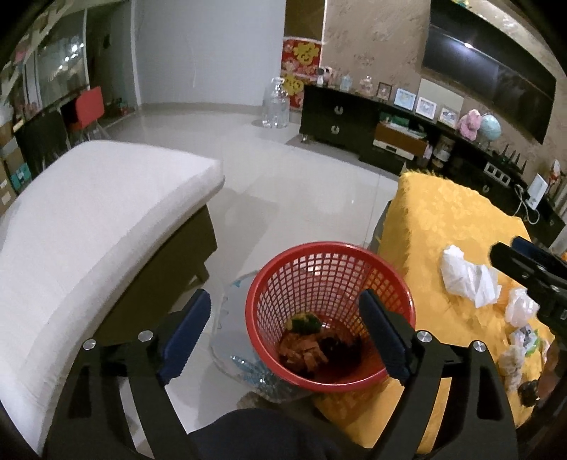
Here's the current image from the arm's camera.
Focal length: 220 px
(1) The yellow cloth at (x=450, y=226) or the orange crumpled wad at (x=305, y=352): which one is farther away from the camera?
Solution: The yellow cloth is more distant.
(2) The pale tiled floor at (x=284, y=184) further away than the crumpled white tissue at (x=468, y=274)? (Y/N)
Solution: Y
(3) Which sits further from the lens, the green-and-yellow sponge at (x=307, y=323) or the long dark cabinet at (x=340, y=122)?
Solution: That would be the long dark cabinet.
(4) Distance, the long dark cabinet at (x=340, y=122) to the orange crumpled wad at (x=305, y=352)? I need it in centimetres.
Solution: approx 134.8 centimetres
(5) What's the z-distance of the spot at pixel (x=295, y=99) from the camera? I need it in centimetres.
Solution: 164.0 centimetres or so.
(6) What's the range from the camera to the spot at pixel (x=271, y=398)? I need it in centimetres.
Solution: That's 29.6 centimetres.
